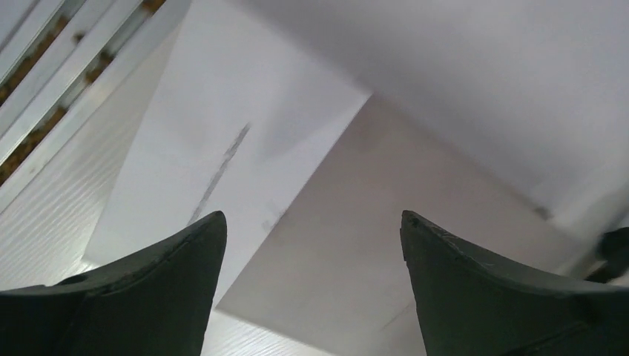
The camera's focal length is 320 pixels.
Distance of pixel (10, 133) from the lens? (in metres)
About 0.195 m.
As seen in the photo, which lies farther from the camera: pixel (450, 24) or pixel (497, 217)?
Pixel (497, 217).
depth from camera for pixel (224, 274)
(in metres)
About 0.214 m.
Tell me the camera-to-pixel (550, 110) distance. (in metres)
About 0.201 m.
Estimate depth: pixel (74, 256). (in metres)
About 0.240 m.
